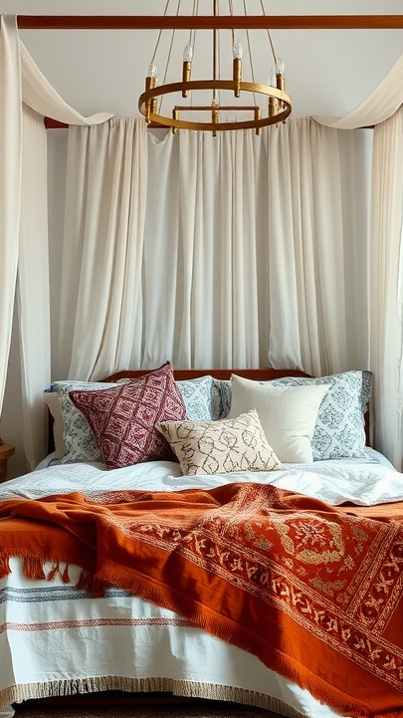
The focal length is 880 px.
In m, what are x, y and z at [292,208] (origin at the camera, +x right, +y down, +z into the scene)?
(0.48, -0.80, 4.70)

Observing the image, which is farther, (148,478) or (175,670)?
(148,478)

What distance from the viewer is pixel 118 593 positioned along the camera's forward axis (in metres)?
2.76

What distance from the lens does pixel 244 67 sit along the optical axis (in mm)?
4761

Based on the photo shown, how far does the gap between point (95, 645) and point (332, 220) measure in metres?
2.75

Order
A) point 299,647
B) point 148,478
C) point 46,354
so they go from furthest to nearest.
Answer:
point 46,354 → point 148,478 → point 299,647

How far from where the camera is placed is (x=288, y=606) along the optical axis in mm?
2736

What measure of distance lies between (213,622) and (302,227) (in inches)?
99.6

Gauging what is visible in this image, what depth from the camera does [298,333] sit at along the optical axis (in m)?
4.72

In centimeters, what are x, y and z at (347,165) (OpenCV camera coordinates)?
(80, -105, 477)

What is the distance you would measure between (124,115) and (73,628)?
298 cm

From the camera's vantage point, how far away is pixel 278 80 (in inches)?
123

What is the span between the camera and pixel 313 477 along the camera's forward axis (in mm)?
3631

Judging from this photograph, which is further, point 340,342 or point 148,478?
point 340,342

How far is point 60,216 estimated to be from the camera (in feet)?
15.9

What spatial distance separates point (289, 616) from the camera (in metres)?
2.72

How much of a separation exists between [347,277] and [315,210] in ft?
1.34

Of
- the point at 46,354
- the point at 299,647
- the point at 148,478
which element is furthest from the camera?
the point at 46,354

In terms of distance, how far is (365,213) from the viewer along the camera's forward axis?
4.77m

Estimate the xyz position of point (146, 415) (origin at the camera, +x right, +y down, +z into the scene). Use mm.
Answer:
(-255, 265, 4100)

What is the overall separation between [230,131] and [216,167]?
0.22 meters

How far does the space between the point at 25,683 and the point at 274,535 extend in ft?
2.94

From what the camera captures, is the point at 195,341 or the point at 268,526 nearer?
the point at 268,526
